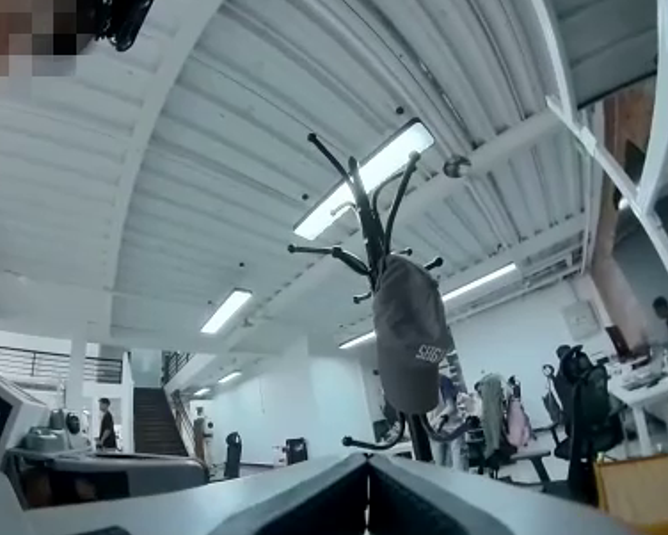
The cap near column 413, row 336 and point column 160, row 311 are 4.0 metres apart.
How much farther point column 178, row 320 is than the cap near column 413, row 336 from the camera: 3.4 metres.
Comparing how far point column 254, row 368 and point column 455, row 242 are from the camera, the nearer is point column 455, row 242.
